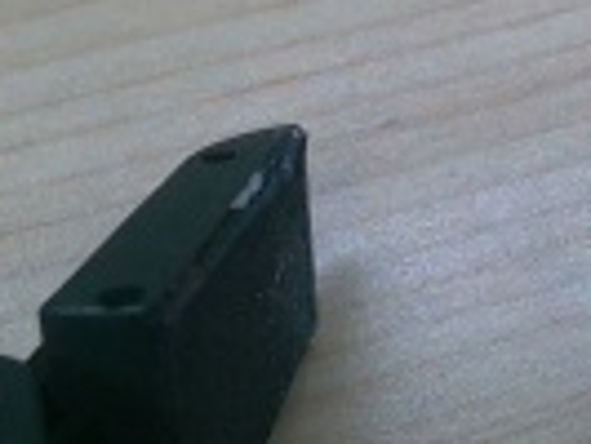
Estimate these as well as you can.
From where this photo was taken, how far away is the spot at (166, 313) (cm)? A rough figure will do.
7cm
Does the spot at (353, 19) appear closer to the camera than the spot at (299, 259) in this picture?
no
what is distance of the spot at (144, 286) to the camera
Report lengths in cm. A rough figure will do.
7cm
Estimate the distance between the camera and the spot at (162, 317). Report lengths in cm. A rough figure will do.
7cm
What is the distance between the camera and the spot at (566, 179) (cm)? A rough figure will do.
12cm
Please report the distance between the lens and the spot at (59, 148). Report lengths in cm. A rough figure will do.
14cm
